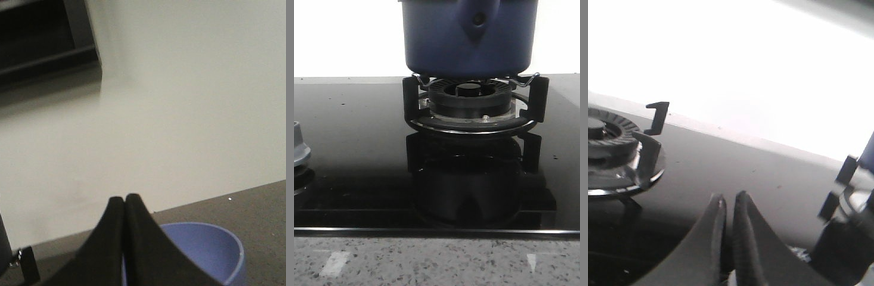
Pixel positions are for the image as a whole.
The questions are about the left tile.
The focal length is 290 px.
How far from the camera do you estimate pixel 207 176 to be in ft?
2.025

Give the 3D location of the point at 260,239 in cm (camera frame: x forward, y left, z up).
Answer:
(40.5, -15.6, -12.9)

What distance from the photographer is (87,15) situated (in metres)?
0.534

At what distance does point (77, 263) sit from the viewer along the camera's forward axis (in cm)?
6.9

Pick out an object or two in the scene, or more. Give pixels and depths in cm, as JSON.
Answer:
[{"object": "light blue bowl", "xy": [211, 250], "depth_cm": 31.1}]

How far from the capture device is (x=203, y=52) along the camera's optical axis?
0.600 m

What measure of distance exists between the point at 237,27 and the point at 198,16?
82 mm

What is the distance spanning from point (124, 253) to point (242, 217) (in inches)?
17.26

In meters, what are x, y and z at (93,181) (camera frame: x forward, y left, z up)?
(0.605, 0.104, -0.080)

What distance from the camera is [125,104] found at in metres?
0.599

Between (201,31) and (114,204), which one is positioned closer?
(114,204)

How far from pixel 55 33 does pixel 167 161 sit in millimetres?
337

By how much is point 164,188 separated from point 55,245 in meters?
0.243

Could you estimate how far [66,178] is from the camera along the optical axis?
60.2 cm

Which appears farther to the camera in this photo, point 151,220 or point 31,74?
point 31,74

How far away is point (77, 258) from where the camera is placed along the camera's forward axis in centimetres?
7.1

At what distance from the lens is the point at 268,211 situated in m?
0.489
